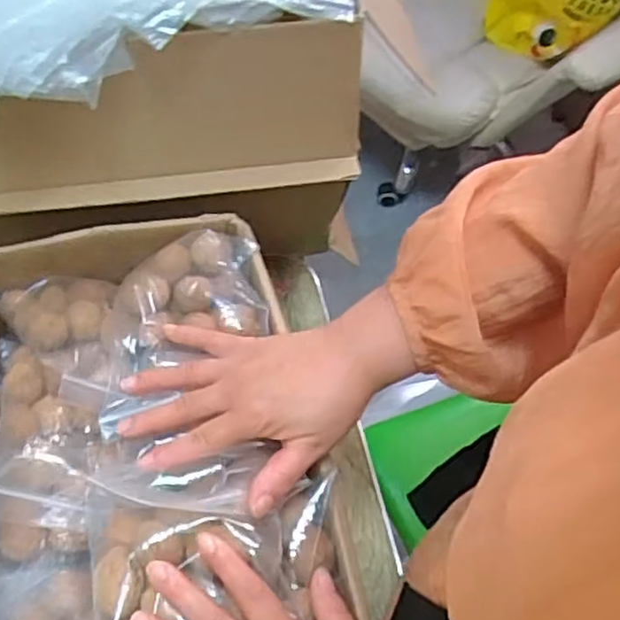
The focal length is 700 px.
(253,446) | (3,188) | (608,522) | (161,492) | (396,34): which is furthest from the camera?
(396,34)

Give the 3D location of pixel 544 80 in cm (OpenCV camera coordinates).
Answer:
(45.7, -45.6, 147.1)

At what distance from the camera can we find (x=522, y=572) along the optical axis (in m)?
0.248

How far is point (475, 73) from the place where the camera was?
5.016ft

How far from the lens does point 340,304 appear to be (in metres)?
1.799

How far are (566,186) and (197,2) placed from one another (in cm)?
28.3

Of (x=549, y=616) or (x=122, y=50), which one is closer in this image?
(x=549, y=616)

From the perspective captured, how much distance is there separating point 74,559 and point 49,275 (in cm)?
23.0

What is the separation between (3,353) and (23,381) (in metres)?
0.064

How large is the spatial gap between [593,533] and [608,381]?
2.05 inches

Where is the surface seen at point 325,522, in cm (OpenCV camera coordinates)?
(0.9, 13.5, 45.1)

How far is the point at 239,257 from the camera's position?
0.546 m

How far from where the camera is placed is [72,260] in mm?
557

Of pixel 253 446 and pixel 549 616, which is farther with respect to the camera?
pixel 253 446

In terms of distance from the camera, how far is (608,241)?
11.88 inches

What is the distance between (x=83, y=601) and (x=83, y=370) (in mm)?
171

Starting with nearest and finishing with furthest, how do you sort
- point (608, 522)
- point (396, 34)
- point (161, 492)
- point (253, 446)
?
point (608, 522), point (161, 492), point (253, 446), point (396, 34)

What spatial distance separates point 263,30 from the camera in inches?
20.98

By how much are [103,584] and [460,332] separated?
256 mm

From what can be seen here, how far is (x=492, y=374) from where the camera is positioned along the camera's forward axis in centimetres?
43.3

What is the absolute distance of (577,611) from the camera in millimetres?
225

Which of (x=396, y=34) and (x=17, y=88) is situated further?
(x=396, y=34)

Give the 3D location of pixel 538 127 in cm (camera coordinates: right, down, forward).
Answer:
(58.7, -47.9, 193.9)
